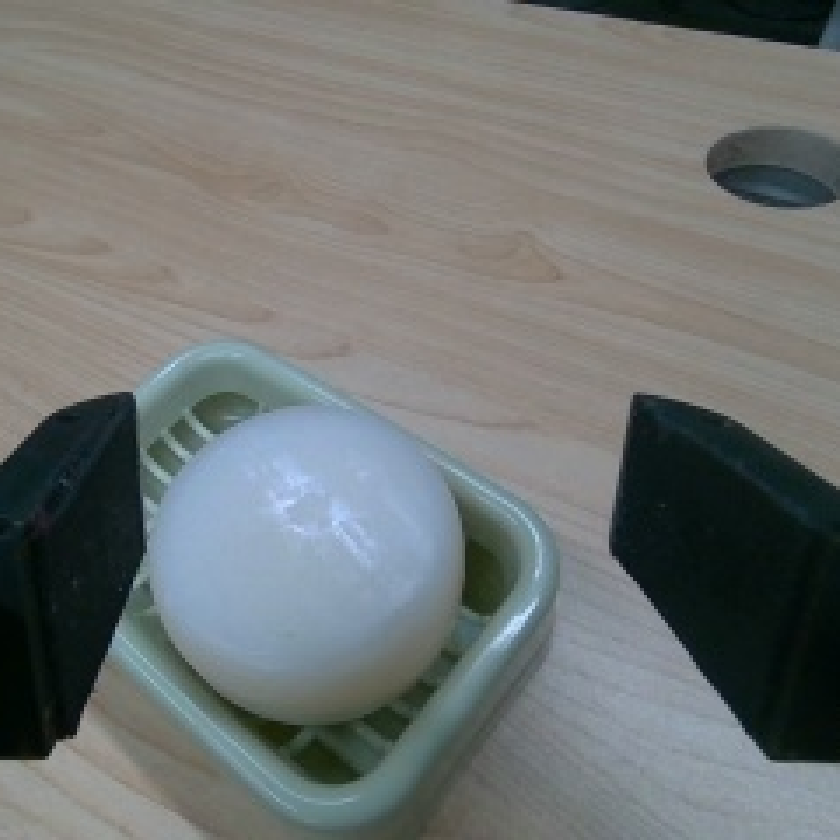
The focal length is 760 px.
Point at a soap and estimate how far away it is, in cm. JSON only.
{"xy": [306, 561], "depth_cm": 14.7}
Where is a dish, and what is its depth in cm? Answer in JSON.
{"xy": [523, 579], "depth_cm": 16.2}
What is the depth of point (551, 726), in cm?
17.3
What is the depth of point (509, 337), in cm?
24.5
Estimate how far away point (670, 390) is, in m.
0.223
